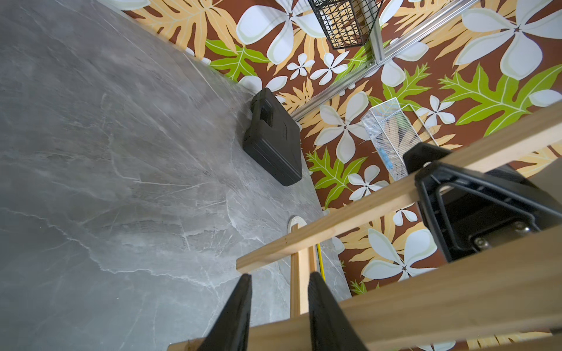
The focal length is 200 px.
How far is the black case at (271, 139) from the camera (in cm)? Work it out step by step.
True size ≈ 20.9 cm
Edge pixels: (252, 114), (301, 177)
Size in pixels = √((301 - 252)² + (177 - 114)²) = 80 px
Distance = focal length × true size / size in pixels = 200 × 20.9 / 80 = 52.2 cm
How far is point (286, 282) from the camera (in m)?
0.437
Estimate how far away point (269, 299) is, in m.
0.380
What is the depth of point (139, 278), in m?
0.230
